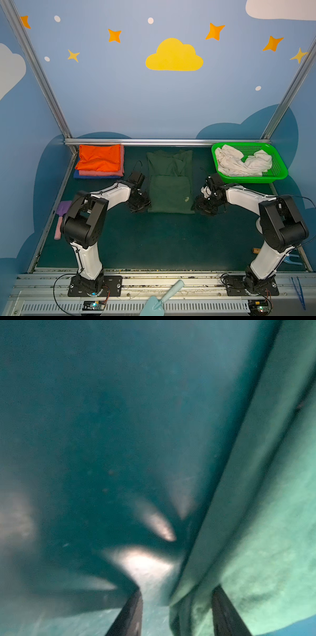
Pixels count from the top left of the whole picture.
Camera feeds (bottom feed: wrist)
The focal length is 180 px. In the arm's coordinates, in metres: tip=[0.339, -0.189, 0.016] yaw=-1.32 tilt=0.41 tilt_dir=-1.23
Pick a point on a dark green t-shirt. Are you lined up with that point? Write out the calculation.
Dark green t-shirt: pixel (311, 484)
Where the gripper would land: (177, 584)
Error right in the image ≈ 0.062 m
Error up in the image ≈ 0.050 m
Image right, in the arm's axes = (cos(yaw), sin(yaw)) = (cos(-1.32), sin(-1.32)) = (0.248, -0.969)
Image up, in the arm's axes = (-sin(yaw), cos(yaw)) = (0.969, 0.248)
Move = error right × image right + error up × image up = 0.062 × (0.248, -0.969) + 0.050 × (0.969, 0.248) = (0.064, -0.048) m
Goal = tip + move = (0.339, -0.189) + (0.064, -0.048) = (0.403, -0.237) m
Length of the move = √(0.064² + (-0.048)²) = 0.080 m
Lined up (within 0.02 m)? 0.080 ≥ 0.02, so no
